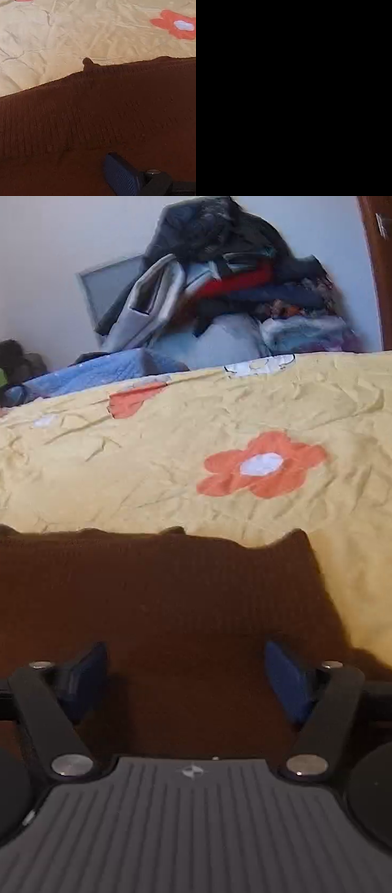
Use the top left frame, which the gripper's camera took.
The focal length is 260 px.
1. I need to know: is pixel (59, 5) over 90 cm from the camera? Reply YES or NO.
NO
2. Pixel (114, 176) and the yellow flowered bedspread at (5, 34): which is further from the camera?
The yellow flowered bedspread at (5, 34)
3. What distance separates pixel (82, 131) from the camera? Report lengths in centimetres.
15.5 cm
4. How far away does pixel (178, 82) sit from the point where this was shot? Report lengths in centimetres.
20.1 cm
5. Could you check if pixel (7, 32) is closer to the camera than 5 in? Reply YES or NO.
NO
